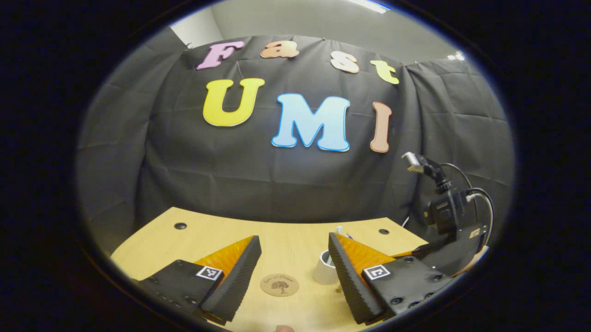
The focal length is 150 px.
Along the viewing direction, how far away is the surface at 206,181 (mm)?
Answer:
Maybe 707 mm.
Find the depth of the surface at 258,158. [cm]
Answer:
Somewhere near 74.2 cm.
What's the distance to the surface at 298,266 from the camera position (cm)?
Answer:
Around 36.8 cm.
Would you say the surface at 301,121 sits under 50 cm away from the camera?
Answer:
No
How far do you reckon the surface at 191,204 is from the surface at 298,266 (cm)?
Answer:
Somewhere around 70.4 cm.
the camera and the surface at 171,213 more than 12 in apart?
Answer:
Yes
